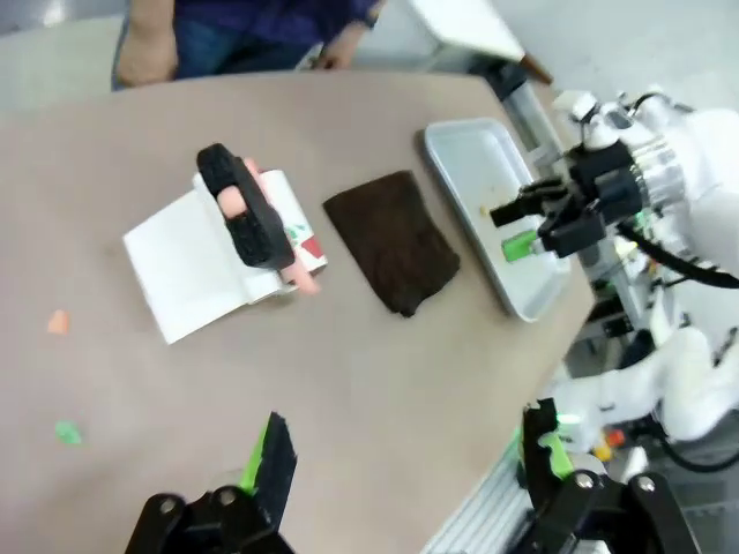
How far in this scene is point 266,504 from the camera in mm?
96

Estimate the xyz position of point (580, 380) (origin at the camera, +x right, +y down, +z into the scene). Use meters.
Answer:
(0.485, 0.222, 0.861)

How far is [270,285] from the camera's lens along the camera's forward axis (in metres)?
0.300

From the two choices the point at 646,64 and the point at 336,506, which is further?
the point at 646,64

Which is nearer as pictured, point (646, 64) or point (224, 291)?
point (224, 291)

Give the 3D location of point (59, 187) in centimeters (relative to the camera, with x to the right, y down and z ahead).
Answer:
(-27.0, -8.4, 28.9)

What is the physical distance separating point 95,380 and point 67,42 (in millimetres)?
1531

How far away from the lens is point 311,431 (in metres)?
0.379

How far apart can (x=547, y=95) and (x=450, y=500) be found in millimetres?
1926

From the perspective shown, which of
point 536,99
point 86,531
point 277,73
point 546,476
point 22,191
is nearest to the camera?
point 546,476

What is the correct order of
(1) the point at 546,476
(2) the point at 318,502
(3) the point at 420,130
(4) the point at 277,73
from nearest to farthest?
(1) the point at 546,476 < (2) the point at 318,502 < (4) the point at 277,73 < (3) the point at 420,130

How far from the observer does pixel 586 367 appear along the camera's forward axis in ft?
7.408

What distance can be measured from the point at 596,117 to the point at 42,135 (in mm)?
540

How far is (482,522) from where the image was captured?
672 mm

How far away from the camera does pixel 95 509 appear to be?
239 millimetres

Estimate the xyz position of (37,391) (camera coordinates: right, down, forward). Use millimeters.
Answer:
(-252, 83, 240)

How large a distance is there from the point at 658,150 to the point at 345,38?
553 millimetres

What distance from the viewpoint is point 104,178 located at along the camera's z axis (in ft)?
1.046

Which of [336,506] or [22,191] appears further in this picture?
[336,506]

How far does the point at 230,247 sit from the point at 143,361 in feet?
0.400

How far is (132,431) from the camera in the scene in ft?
0.919

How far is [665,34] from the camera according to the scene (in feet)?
6.909

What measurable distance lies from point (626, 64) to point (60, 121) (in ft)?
11.265
